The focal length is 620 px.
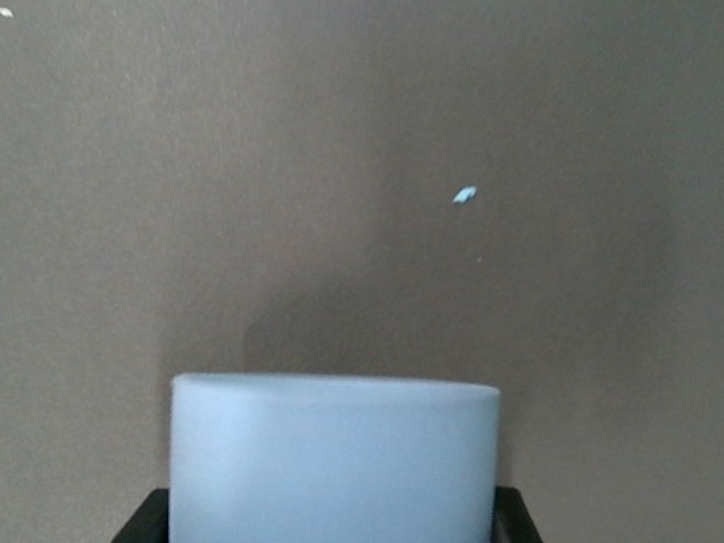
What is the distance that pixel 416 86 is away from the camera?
198 mm

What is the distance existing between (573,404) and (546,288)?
37 mm

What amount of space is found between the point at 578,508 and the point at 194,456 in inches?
4.95

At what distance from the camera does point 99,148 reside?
0.19 metres

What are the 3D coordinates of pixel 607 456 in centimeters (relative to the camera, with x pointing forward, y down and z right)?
(18.8, 5.8, 7.7)

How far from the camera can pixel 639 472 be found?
18.9 centimetres

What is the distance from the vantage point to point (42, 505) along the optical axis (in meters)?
0.17

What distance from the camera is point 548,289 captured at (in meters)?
0.19

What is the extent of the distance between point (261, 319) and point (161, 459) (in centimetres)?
5.0

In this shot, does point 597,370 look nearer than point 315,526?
No

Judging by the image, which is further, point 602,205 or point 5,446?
point 602,205

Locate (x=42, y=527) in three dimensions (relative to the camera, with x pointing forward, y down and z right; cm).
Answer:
(17.2, 7.4, -9.2)

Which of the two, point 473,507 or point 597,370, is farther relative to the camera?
point 597,370

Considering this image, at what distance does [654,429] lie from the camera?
7.51 inches

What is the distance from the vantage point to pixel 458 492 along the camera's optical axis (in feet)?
0.38

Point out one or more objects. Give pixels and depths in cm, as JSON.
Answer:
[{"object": "cup", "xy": [335, 532], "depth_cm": 10.8}]

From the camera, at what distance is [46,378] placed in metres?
0.18

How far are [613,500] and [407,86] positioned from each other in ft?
0.48
